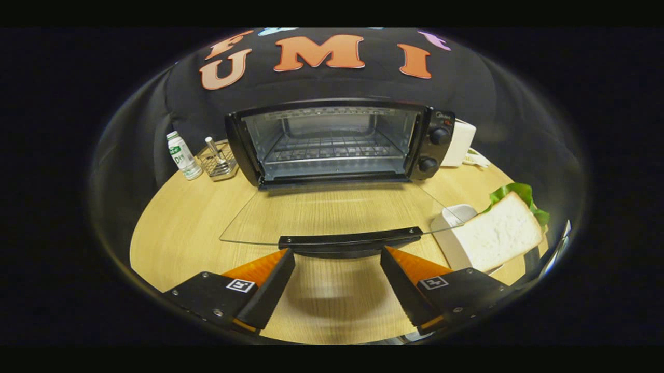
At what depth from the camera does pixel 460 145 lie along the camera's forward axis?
0.323 metres

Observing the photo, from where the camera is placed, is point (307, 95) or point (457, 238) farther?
point (307, 95)

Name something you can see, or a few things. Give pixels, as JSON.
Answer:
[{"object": "open toaster oven", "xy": [337, 142]}, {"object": "table", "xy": [171, 217]}]

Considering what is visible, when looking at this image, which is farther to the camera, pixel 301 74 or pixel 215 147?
pixel 301 74

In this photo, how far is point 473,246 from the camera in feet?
0.590

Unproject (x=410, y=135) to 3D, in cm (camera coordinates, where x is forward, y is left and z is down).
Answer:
(25.4, -12.6, -11.2)

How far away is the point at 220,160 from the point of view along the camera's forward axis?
14.48 inches

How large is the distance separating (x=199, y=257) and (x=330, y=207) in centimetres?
26.6

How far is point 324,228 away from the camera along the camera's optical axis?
0.835 feet

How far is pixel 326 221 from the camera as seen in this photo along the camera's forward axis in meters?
0.264

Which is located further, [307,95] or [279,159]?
[307,95]

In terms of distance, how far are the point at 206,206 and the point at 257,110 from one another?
26.4cm

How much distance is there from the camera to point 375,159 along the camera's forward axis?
32.6 cm

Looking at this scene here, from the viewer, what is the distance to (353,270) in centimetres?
20.1

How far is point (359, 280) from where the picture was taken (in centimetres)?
18.9

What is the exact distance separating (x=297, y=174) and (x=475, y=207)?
380mm

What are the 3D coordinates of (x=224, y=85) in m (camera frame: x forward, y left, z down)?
(0.464, 0.490, -0.543)

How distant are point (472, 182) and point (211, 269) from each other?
1.957 feet
